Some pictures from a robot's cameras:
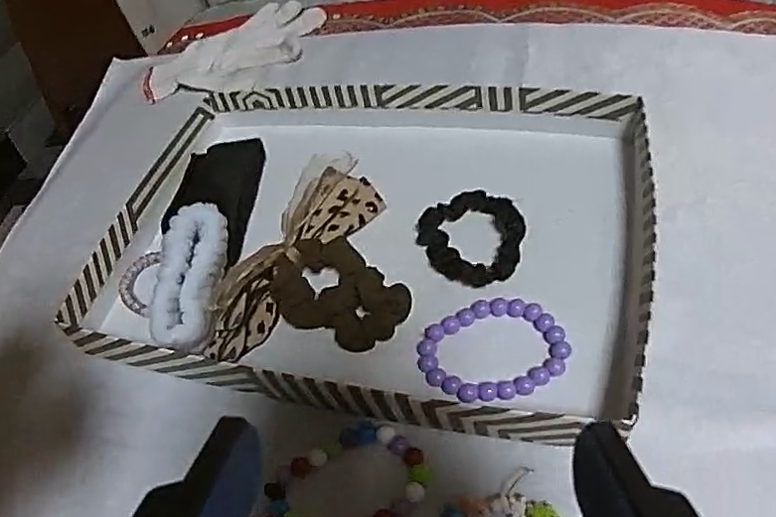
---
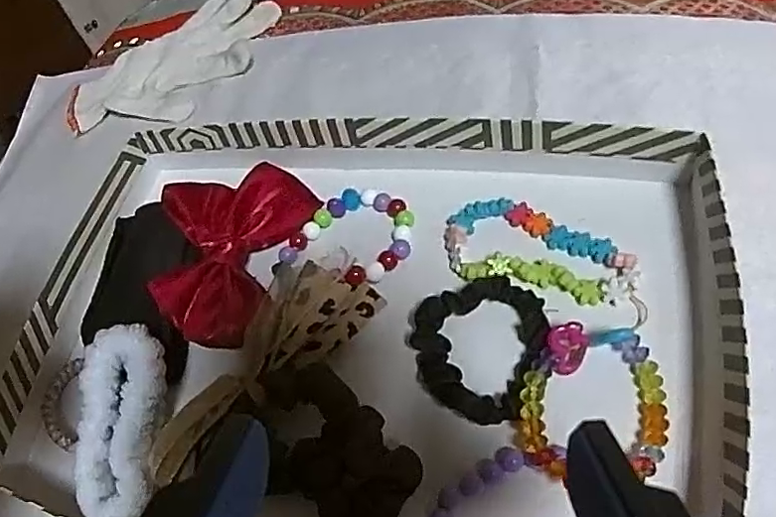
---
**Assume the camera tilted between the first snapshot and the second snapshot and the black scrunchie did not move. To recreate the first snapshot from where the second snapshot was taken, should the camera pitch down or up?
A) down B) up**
A

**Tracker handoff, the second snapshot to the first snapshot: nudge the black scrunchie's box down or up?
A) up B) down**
A

